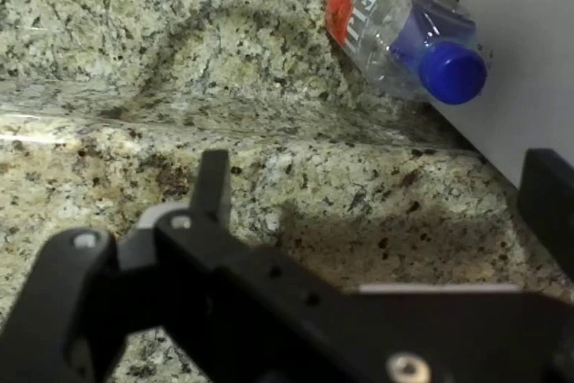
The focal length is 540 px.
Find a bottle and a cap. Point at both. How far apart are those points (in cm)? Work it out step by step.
Bottle: at (403, 31), depth ≈ 30.1 cm
Cap: at (453, 69), depth ≈ 27.3 cm
Offset across the image ≈ 3.0 cm
Depth offset = 30.1 - 27.3 = 2.8 cm
Total distance = √(offset across the image² + depth offset²) = √(3.0² + 2.8²) = 4.1 cm
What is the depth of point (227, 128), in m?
0.385
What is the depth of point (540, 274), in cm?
42.0
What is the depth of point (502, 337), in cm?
8.5
